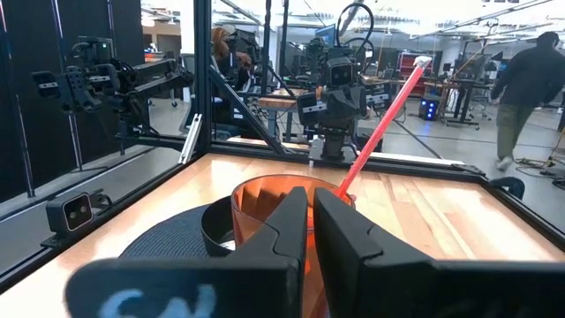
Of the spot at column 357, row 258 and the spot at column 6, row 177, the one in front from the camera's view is the spot at column 357, row 258.
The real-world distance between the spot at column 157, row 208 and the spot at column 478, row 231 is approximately 52.9 cm.
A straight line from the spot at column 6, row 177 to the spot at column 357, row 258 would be 230.4 cm long.
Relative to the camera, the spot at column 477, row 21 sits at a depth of 355.2 cm.
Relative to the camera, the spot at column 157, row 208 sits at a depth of 48.1 cm.
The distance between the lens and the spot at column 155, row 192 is 53.6 cm.
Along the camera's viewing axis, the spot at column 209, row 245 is 31.3 cm out.
